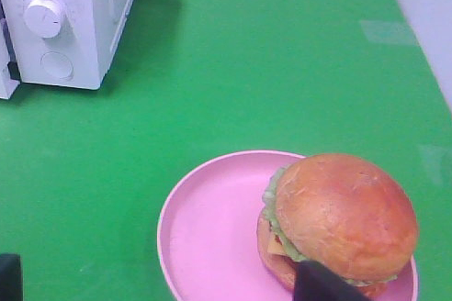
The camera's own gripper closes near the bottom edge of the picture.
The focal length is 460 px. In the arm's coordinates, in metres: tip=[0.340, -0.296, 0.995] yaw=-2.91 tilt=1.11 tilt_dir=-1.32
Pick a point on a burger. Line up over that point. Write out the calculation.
Burger: pixel (334, 211)
Where the gripper would land: below the picture
Offset right in the picture ~ 0.116 m
Offset up in the picture ~ 0.130 m
Picture right, in the arm's axes = (cos(yaw), sin(yaw)) = (cos(-2.91), sin(-2.91)) = (-0.973, -0.230)
Picture up, in the arm's axes = (-sin(yaw), cos(yaw)) = (0.230, -0.973)
Move = offset right * picture right + offset up * picture up = 0.116 * (-0.973, -0.230) + 0.130 * (0.230, -0.973) = (-0.083, -0.153) m
Goal = tip + move = (0.340, -0.296) + (-0.083, -0.153) = (0.257, -0.449) m
Length of the move = sqrt((-0.083)**2 + (-0.153)**2) = 0.174 m
Lined up before the move (within 0.02 m)? 0.174 >= 0.02, so no
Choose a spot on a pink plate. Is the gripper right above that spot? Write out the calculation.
Pink plate: pixel (219, 280)
Where the gripper would land: below the picture
Offset right in the picture ~ 0.047 m
Offset up in the picture ~ 0.132 m
Picture right, in the arm's axes = (cos(yaw), sin(yaw)) = (cos(-2.91), sin(-2.91)) = (-0.973, -0.230)
Picture up, in the arm's axes = (-sin(yaw), cos(yaw)) = (0.230, -0.973)
Move = offset right * picture right + offset up * picture up = 0.047 * (-0.973, -0.230) + 0.132 * (0.230, -0.973) = (-0.015, -0.139) m
Goal = tip + move = (0.340, -0.296) + (-0.015, -0.139) = (0.325, -0.435) m
Length of the move = sqrt((-0.015)**2 + (-0.139)**2) = 0.140 m
Lined up (within 0.02 m)? 0.140 >= 0.02, so no
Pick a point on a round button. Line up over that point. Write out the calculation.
Round button: pixel (55, 62)
Where the gripper would land: below the picture
Offset right in the picture ~ -0.113 m
Offset up in the picture ~ 0.364 m
Picture right, in the arm's axes = (cos(yaw), sin(yaw)) = (cos(-2.91), sin(-2.91)) = (-0.973, -0.230)
Picture up, in the arm's axes = (-sin(yaw), cos(yaw)) = (0.230, -0.973)
Move = offset right * picture right + offset up * picture up = -0.113 * (-0.973, -0.230) + 0.364 * (0.230, -0.973) = (0.194, -0.328) m
Goal = tip + move = (0.340, -0.296) + (0.194, -0.328) = (0.534, -0.624) m
Length of the move = sqrt(0.194**2 + (-0.328)**2) = 0.381 m
Lined up before the move (within 0.02 m)? 0.381 >= 0.02, so no
